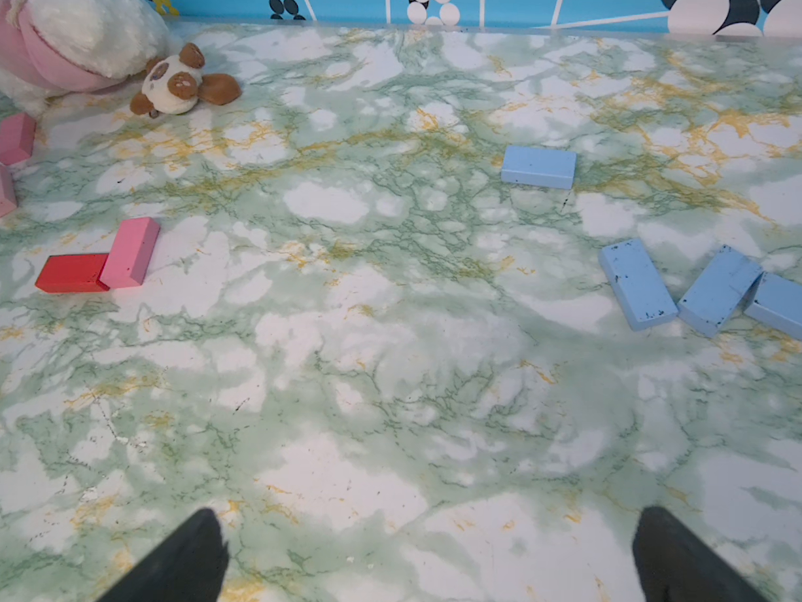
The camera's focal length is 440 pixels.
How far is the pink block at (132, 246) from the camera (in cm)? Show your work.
Physical size ≈ 6.3 cm
Edges: (119, 287), (142, 218)
Size in the image = √((142 - 119)² + (287 - 218)²) = 73 px
Distance from the camera = focal length × physical size / size in the image = 440 × 6.3 / 73 = 38.0 cm
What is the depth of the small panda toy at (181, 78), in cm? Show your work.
Physical size ≈ 5.9 cm
Edges: (176, 55), (188, 110)
Size in the image = √((188 - 176)² + (110 - 55)²) = 56 px
Distance from the camera = focal length × physical size / size in the image = 440 × 5.9 / 56 = 46.4 cm
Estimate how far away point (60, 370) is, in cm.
34.7
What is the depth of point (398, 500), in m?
0.274
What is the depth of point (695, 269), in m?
0.328
